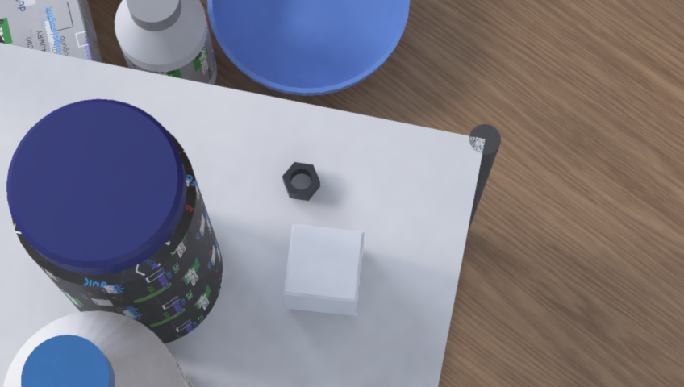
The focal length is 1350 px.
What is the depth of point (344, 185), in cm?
65.5
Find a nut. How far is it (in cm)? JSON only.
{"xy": [301, 170], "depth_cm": 65.2}
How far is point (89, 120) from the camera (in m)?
0.50
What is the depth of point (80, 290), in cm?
51.7
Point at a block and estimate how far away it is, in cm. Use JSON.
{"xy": [323, 269], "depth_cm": 60.9}
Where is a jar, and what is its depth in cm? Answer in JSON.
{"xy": [116, 216], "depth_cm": 49.2}
